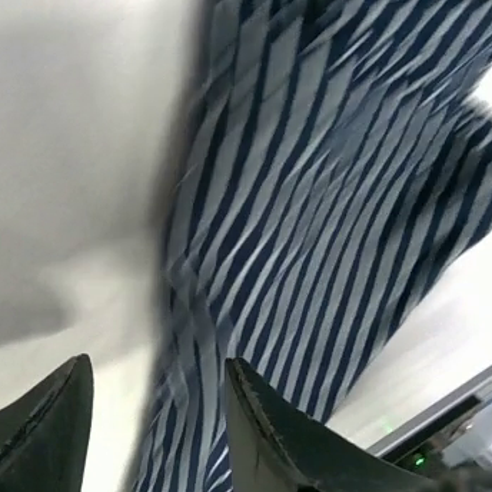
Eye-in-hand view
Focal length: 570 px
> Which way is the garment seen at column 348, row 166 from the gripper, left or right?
Right
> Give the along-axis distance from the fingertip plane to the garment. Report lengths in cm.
~5.9 cm
